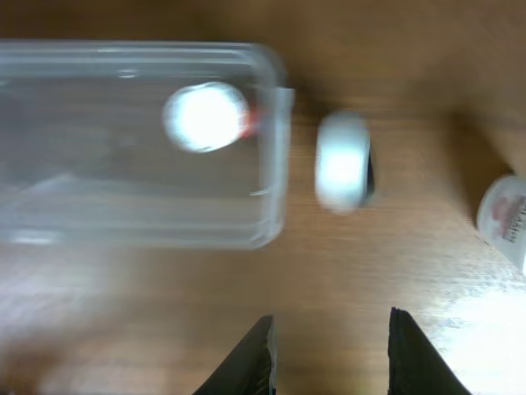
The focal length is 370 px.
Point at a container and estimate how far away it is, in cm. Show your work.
Position in the image: (81, 174)
Opposite edges: (123, 242), (128, 42)
Apparent span = √((128 − 123)² + (242 − 42)²) = 200 px
Real span ≈ 19.0 cm
Distance = focal length × real span ÷ apparent span = 370 × 19.0 ÷ 200 = 35.1 cm
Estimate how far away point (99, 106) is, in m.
0.34
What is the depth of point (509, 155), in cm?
32.2
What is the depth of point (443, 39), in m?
0.30
